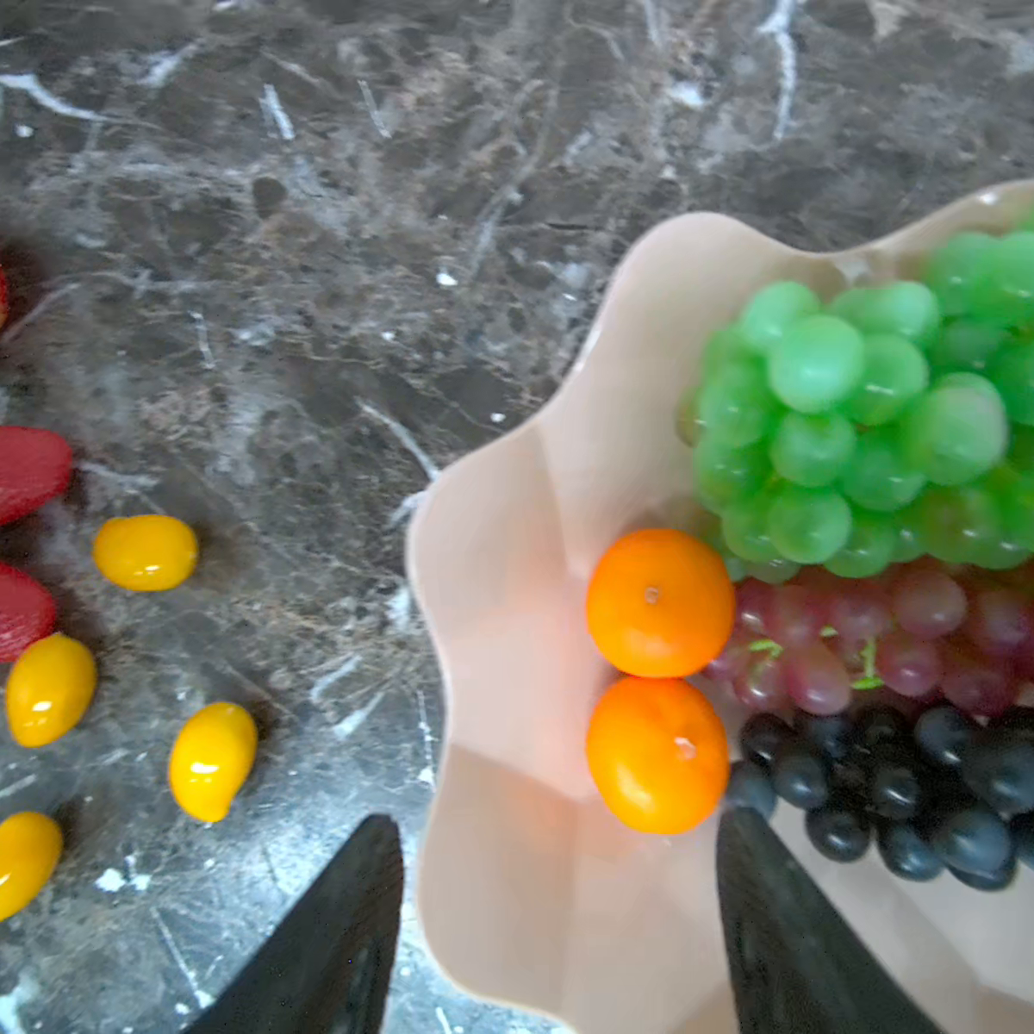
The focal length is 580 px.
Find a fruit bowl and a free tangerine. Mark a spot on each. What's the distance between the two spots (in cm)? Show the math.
Fruit bowl: at (564, 906), depth ≈ 16.4 cm
Free tangerine: at (662, 590), depth ≈ 16.5 cm
Offset in the image plane ≈ 8.8 cm
Depth offset = 16.5 - 16.4 = 0.1 cm
Distance = √(offset in the image plane² + depth offset²) = √(8.8² + 0.1²) = 8.8 cm
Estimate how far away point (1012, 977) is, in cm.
16.4
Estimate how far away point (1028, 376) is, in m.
0.129
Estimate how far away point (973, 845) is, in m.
0.148
